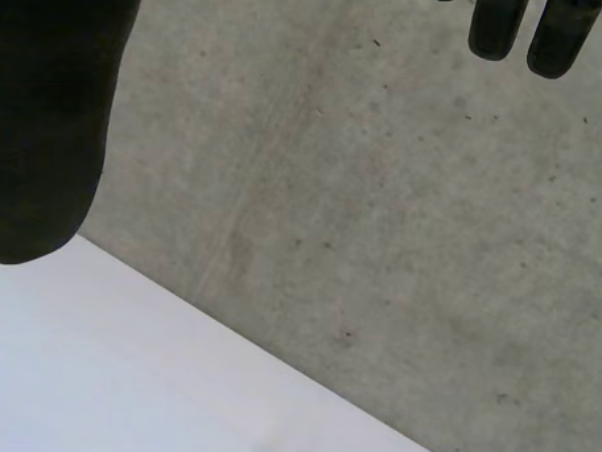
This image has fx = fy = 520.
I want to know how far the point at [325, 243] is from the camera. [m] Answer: 0.675
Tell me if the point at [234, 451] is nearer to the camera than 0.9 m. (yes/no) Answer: Yes
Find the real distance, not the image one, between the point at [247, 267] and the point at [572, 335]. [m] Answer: 0.411
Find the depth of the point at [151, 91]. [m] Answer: 0.729
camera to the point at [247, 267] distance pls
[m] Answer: 0.713
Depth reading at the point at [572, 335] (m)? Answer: 0.594
